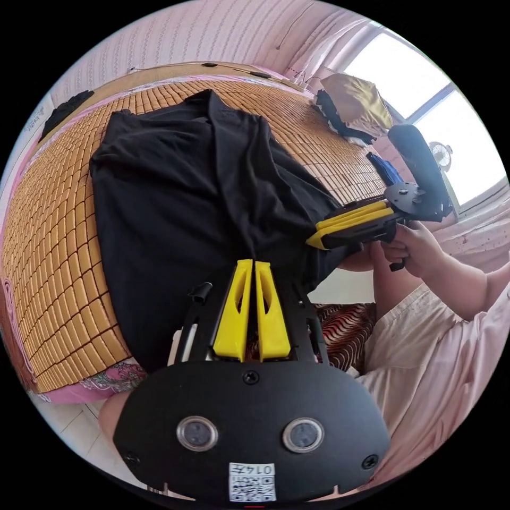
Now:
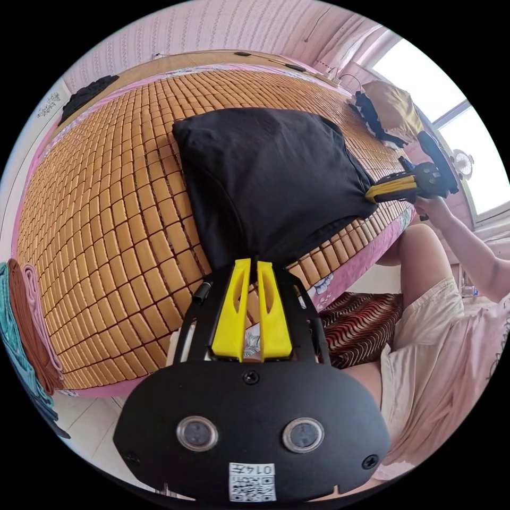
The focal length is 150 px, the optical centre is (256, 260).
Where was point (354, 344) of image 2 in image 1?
hidden
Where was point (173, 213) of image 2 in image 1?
[84, 235]
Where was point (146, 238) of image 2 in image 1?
[67, 259]
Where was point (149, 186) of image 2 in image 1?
[74, 210]
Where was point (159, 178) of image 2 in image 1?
[81, 203]
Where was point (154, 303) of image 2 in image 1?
[71, 318]
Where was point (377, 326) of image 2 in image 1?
[339, 348]
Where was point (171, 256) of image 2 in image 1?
[79, 275]
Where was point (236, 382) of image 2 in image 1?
on the gripper
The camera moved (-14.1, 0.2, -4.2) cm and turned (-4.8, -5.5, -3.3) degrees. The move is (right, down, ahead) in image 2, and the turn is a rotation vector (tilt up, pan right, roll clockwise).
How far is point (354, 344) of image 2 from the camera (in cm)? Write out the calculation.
Same point in image 1: hidden, so can't triangulate
Depth by eye ≈ 31.2 cm
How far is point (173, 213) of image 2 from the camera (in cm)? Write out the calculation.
Same point in image 1: (84, 235)
Lens distortion: too large to triangulate
Depth by eye ≈ 20.7 cm
